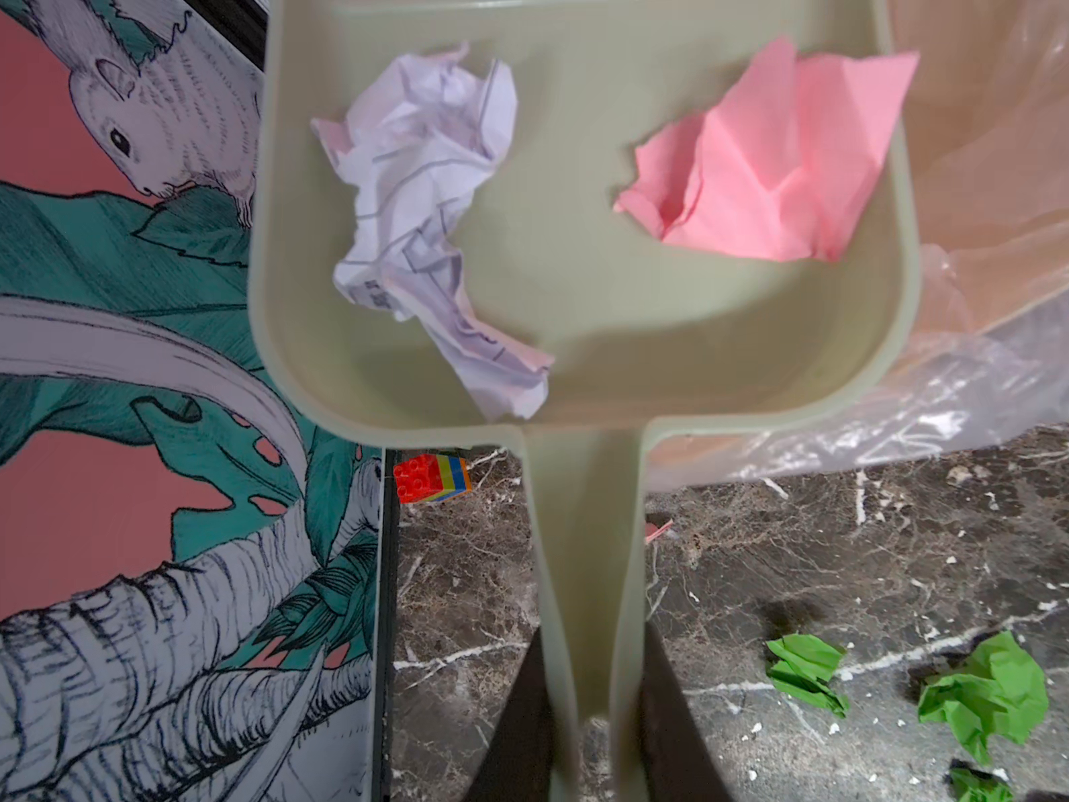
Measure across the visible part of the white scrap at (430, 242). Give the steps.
Physical size: about 6.5 cm
Endpoints: (406, 54), (446, 361)
Apparent size = sqrt((446 - 406)^2 + (361 - 54)^2) = 310 px
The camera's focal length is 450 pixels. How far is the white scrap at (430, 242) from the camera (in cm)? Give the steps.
Distance from the camera = focal length * physical size / apparent size = 450 * 6.5 / 310 = 9.4 cm
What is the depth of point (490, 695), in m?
0.405
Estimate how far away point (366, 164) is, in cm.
10.1
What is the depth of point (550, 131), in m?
0.111
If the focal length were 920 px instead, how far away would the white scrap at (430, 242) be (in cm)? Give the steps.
Distance from the camera = focal length * physical size / apparent size = 920 * 6.5 / 310 = 19.3 cm
